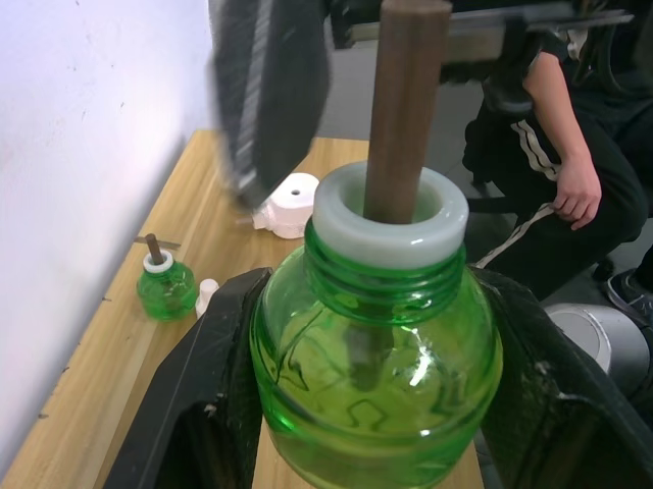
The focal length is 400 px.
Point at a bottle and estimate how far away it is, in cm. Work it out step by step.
Pixel: (374, 341)
Edges: (252, 326), (494, 326)
Apparent span = 494 - 252 = 242 px
Physical span ≈ 4.1 cm
Distance = focal length × physical span / apparent span = 400 × 4.1 / 242 = 6.8 cm
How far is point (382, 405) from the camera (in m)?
0.064
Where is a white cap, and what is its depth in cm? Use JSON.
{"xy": [395, 247], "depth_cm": 5.6}
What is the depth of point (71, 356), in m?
0.295
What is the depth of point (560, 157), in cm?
83.6
